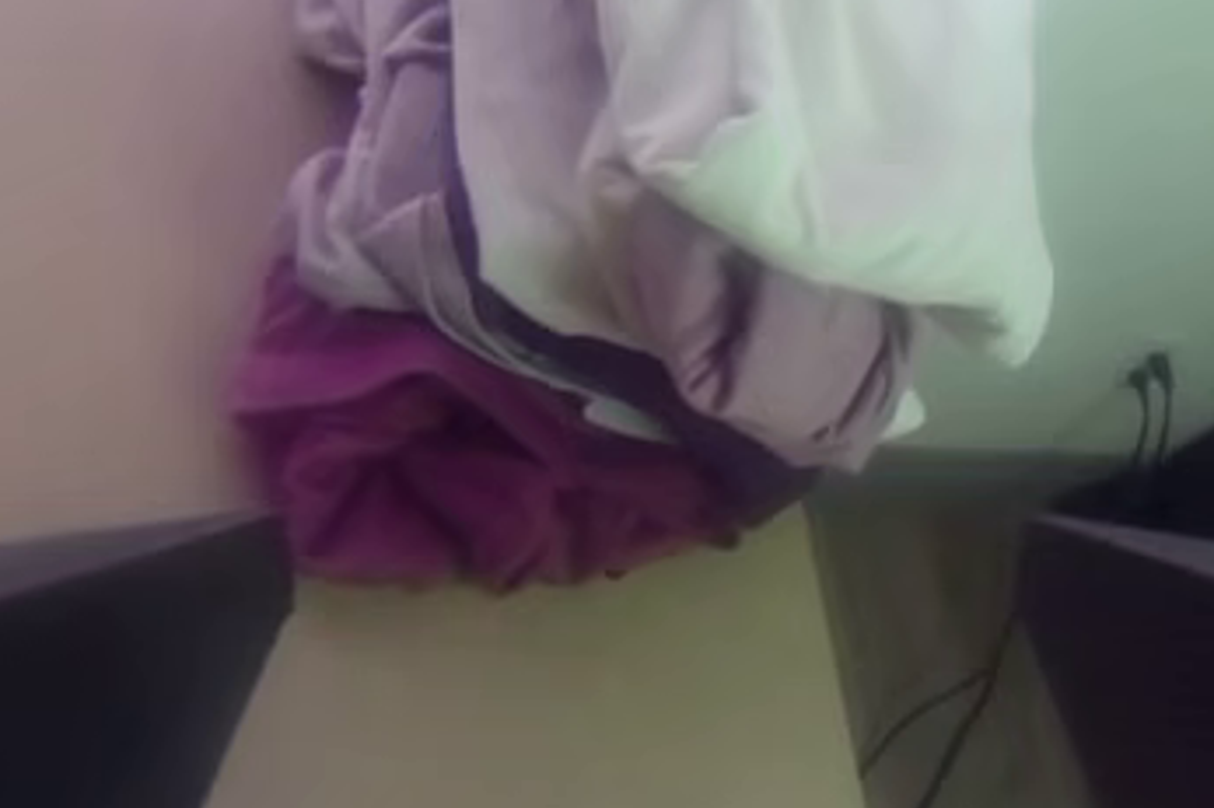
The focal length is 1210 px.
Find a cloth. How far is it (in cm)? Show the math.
Location: (446, 477)
Edge pixels: (235, 385), (632, 569)
Span in pixels = sqrt((632 - 235)**2 + (569 - 385)**2) = 438 px
Real span ~ 14.7 cm
Distance from the camera = focal length * real span / span in pixels = 1210 * 14.7 / 438 = 40.6 cm
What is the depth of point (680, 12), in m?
0.34
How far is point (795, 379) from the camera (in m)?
0.35
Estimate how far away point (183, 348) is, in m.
0.40
